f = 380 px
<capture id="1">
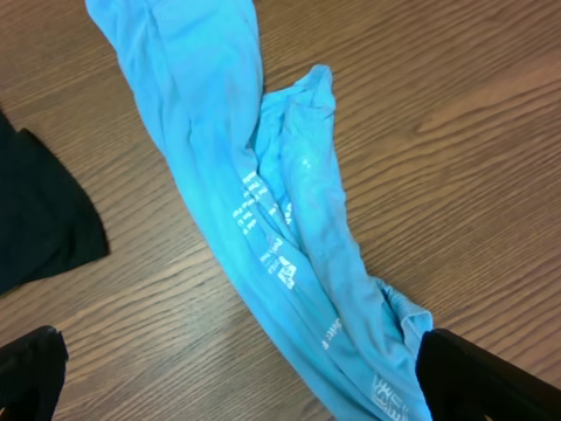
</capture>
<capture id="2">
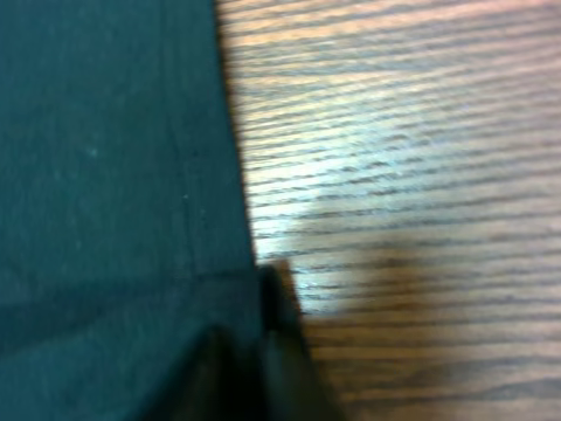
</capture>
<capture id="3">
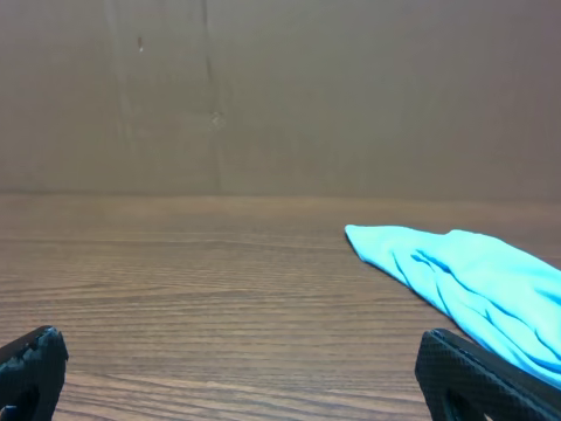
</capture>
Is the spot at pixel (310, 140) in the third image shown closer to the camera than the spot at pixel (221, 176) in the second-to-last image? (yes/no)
No.

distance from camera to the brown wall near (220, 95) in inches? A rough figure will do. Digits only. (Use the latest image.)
22

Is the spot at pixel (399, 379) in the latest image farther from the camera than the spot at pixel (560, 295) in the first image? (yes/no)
No.

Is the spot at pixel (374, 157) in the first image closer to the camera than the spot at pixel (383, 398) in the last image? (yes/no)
No.

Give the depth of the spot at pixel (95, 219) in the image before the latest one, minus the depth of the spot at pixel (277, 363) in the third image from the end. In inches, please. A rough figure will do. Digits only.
-9

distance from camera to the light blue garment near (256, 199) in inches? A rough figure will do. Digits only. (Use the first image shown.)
14

